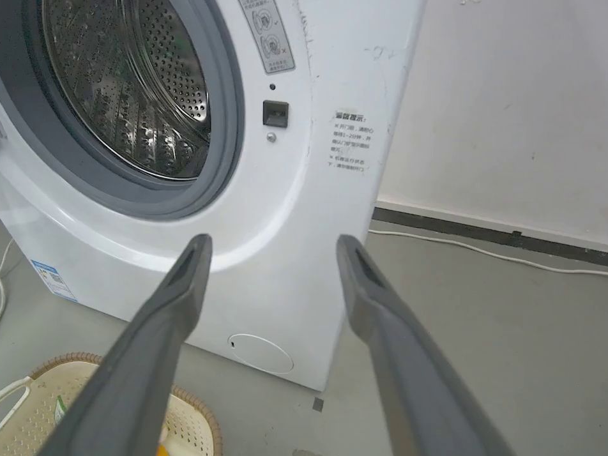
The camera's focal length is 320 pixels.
(1) Estimate depth: pixel x=211, y=435. [m] Tell me briefly.
Solution: Looking through the camera, pixel x=211, y=435 is about 0.360 m away.
(2) Seen from the camera, which is farther off, pixel x=38, y=325 or pixel x=471, y=280? Tell me briefly.
Solution: Of the pair pixel x=38, y=325 and pixel x=471, y=280, the one farther out is pixel x=471, y=280.
(3) Camera-to-pixel x=582, y=38 range, in m? Tell me briefly.
Solution: Measured from the camera, pixel x=582, y=38 is 0.657 m away.
(4) Find the depth of pixel x=287, y=115. [m] Tell me briefly.
Solution: Pixel x=287, y=115 sits 0.294 m from the camera.
(5) Give an estimate of the distance between pixel x=287, y=115 and pixel x=211, y=435. [m] Tell me briefly.
Solution: The Euclidean distance from pixel x=287, y=115 to pixel x=211, y=435 measures 0.373 m.
